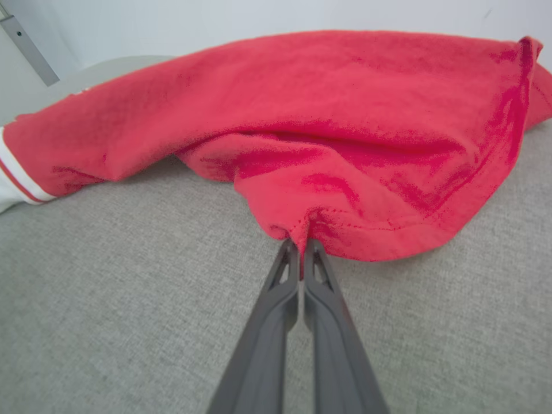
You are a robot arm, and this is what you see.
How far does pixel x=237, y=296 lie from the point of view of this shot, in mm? Estimated at 143 millimetres.
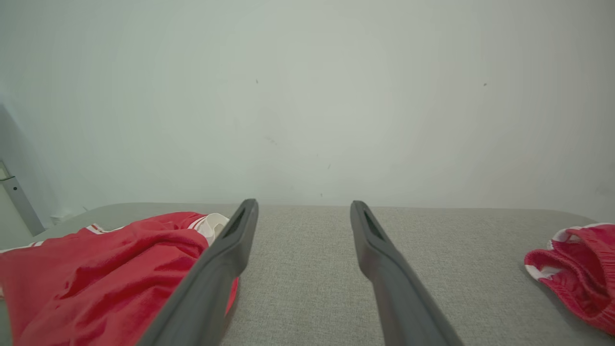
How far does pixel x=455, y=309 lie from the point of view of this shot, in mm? Estimated at 219 millimetres.
